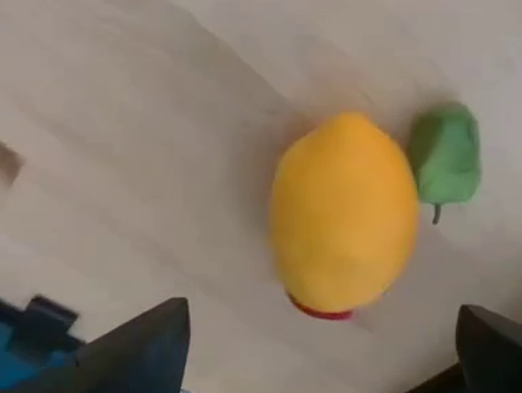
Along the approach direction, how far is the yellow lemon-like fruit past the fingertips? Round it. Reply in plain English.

5 centimetres more.

